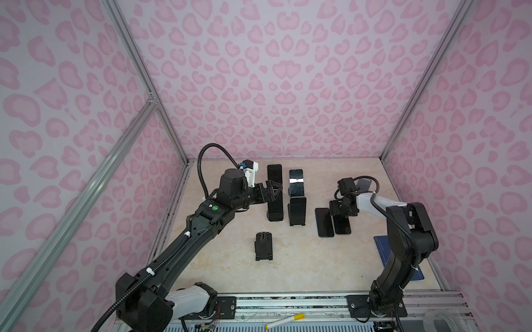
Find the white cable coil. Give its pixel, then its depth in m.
(453, 317), 0.692 m
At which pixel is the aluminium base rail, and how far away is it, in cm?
(318, 312), 74.0 cm
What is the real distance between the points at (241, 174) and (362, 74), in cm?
72.6
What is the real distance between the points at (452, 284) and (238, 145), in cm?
115.1
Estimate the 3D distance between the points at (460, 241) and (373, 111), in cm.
66.1
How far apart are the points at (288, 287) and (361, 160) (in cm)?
83.4
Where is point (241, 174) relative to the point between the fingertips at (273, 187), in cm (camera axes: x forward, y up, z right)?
-16.6, 4.7, -8.7
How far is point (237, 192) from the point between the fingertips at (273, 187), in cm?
19.4
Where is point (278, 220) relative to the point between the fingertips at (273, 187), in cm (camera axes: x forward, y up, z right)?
20.1, -16.2, 2.5
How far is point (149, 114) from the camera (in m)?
0.859
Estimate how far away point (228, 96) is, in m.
0.968
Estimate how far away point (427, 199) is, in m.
0.940
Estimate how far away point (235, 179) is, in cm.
55.6
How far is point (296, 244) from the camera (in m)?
0.907
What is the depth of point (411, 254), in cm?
50.6
